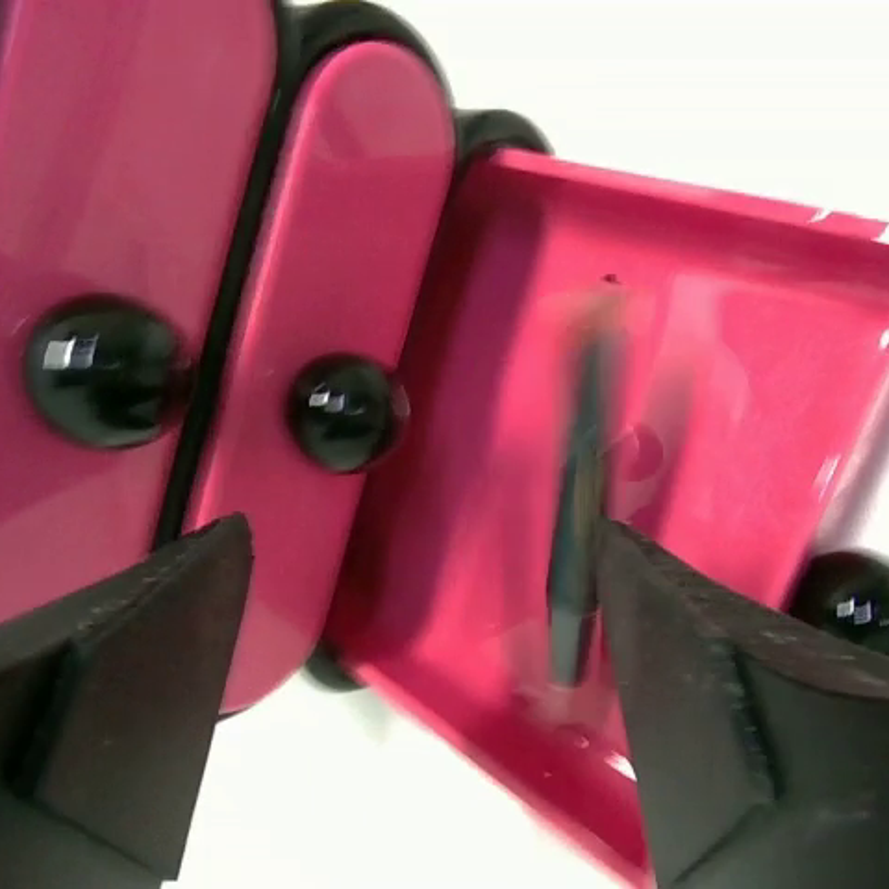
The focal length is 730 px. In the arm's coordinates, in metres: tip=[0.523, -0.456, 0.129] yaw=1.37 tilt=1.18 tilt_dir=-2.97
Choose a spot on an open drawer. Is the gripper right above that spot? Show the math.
Open drawer: pixel (745, 371)
Spot straight below the gripper: (592, 542)
Error right in the picture ≈ 0.035 m
Error up in the picture ≈ 0.047 m
Picture right, in the arm's axes = (cos(yaw), sin(yaw)) = (cos(1.37), sin(1.37)) = (0.199, 0.980)
Picture up, in the arm's axes = (-sin(yaw), cos(yaw)) = (-0.980, 0.199)
Move = error right × picture right + error up × picture up = 0.035 × (0.199, 0.980) + 0.047 × (-0.980, 0.199) = (-0.039, 0.044) m
New position = tip + move = (0.523, -0.456) + (-0.039, 0.044) = (0.484, -0.412) m
Distance to move = √((-0.039)² + 0.044²) = 0.059 m
Lined up (within 0.02 m)? 0.059 ≥ 0.02, so no
